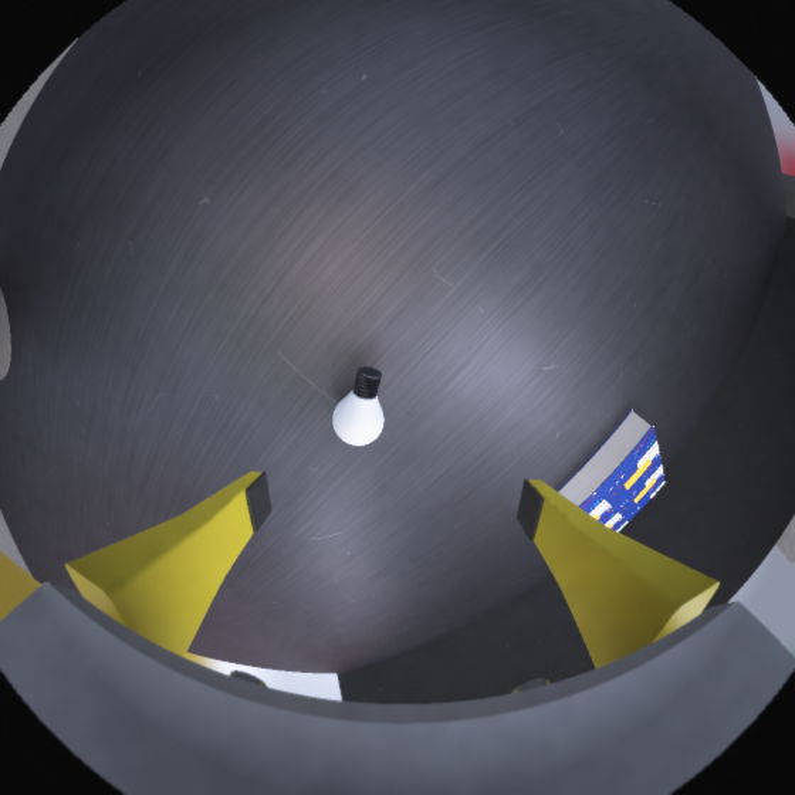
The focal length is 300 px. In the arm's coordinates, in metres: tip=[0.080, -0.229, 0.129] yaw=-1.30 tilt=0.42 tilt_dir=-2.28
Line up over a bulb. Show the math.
Bulb: at (361, 409)
Where the gripper would land: (374, 433)
Gap right in the picture ≈ -0.006 m
Gap up in the picture ≈ 0.013 m
Picture right, in the arm's axes = (cos(yaw), sin(yaw)) = (cos(-1.30), sin(-1.30)) = (0.267, -0.964)
Picture up, in the arm's axes = (-sin(yaw), cos(yaw)) = (0.964, 0.267)
Move = gap right · picture right + gap up · picture up = -0.006 · (0.267, -0.964) + 0.013 · (0.964, 0.267) = (0.011, 0.009) m
Goal = tip + move = (0.080, -0.229) + (0.011, 0.009) = (0.091, -0.220) m
Length of the move = √(0.011² + 0.009²) = 0.014 m
Lined up to begin with (within 0.02 m)? 0.014 < 0.02, so yes
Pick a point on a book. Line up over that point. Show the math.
Book: at (619, 474)
Where the gripper would land: (374, 433)
Gap right in the picture ≈ 0.239 m
Gap up in the picture ≈ -0.091 m
Picture right, in the arm's axes = (cos(yaw), sin(yaw)) = (cos(-1.30), sin(-1.30)) = (0.267, -0.964)
Picture up, in the arm's axes = (-sin(yaw), cos(yaw)) = (0.964, 0.267)
Move = gap right · picture right + gap up · picture up = 0.239 · (0.267, -0.964) + (-0.091) · (0.964, 0.267) = (-0.024, -0.255) m
Goal = tip + move = (0.080, -0.229) + (-0.024, -0.255) = (0.056, -0.484) m
Length of the move = √((-0.024)² + (-0.255)²) = 0.256 m
Lined up to begin with (within 0.02 m)? 0.256 ≥ 0.02, so no
